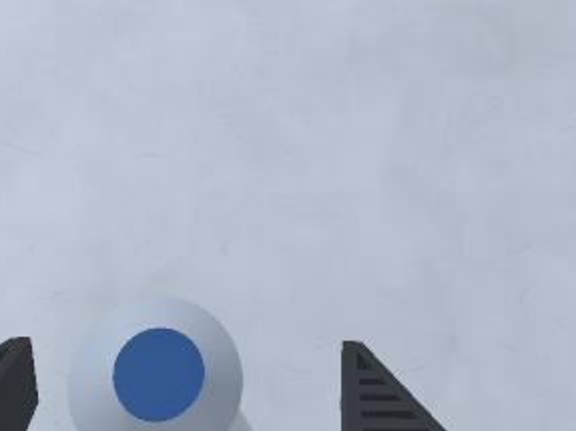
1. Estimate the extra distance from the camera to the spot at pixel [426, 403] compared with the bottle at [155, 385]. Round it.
around 15 centimetres
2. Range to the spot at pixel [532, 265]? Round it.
around 46 centimetres
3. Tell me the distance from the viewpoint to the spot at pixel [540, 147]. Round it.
around 48 centimetres
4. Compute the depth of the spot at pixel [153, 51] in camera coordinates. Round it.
around 46 centimetres
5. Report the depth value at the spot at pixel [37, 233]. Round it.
around 42 centimetres
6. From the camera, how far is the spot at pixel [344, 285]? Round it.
around 44 centimetres
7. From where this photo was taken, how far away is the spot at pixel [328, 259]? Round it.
around 44 centimetres
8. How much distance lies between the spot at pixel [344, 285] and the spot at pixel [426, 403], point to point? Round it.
around 7 centimetres
